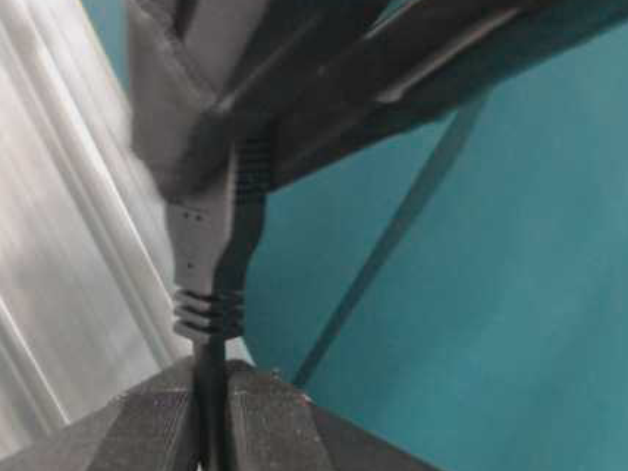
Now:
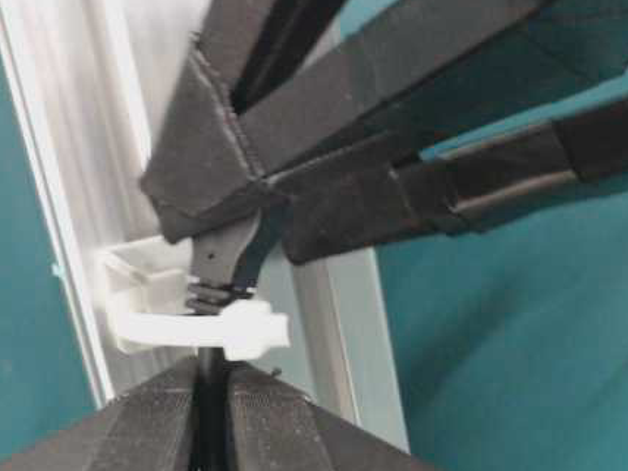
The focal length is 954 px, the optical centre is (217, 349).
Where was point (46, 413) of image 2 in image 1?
out of view
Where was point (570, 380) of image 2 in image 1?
[378, 173]
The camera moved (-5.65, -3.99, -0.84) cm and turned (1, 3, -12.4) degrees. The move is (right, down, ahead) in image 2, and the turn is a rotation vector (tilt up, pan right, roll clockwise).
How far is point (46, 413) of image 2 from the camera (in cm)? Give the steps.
In image 1: out of view, so can't triangulate
Depth ≈ 20.9 cm
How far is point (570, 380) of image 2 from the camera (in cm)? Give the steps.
In image 1: (378, 173)
Lens distortion: small
Without the rotation = (378, 173) rotated by (-1, -3, 12.4) degrees = (359, 224)
Disparity in x = 359 - 570 = -211 px
Pixels from centre = 359 - 217 = 142 px
Depth = (focal length × move right - pixels from centre × move ahead) / disparity = (954 × (-5.65) - 142 × (-0.84)) / (-211) = (-5390.1 - (-119.28)) / (-211) = -5270.82 / (-211) = 25.0 cm
